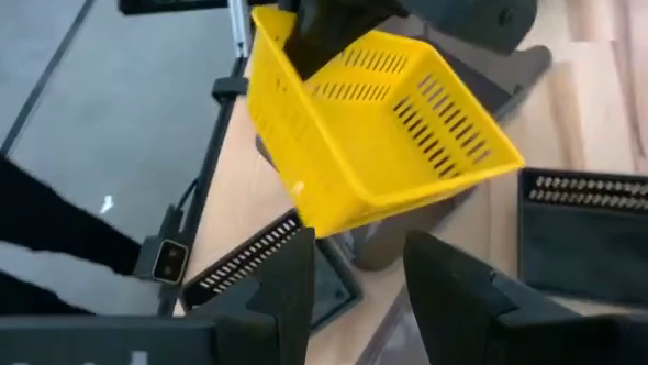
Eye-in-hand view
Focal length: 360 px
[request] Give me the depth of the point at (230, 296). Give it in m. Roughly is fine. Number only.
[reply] 0.06
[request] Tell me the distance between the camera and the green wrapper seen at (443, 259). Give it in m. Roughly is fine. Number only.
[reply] not in view
